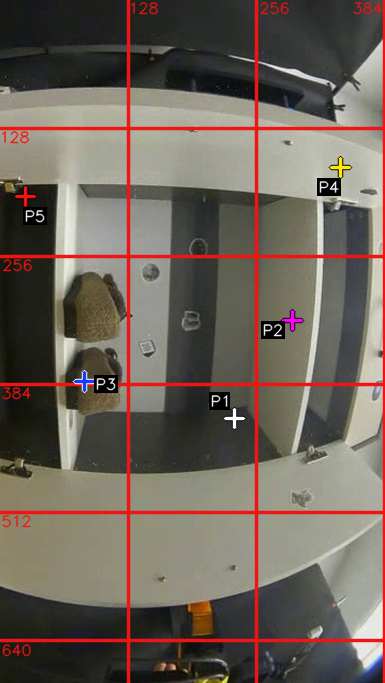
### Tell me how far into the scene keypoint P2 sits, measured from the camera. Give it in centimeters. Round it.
roughly 64 cm

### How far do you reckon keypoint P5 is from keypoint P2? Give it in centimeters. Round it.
roughly 69 cm

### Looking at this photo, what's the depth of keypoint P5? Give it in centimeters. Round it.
roughly 61 cm

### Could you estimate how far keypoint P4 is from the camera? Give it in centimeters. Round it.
roughly 31 cm

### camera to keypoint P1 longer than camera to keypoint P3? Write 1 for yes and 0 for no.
1

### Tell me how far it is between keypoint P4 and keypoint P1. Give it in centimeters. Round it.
roughly 60 cm

